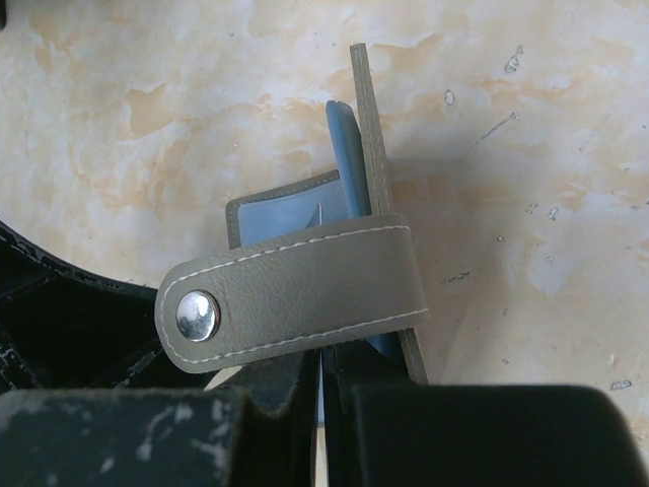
Does the grey closing strap at (313, 288) or the spot at pixel (66, 108) sit farther from the camera? The spot at pixel (66, 108)
Say the depth of the round metal snap at (196, 315). 3.4 inches
I'd like to know the distance between the spot at pixel (66, 108) and the grey closing strap at (313, 288). 10.5 inches
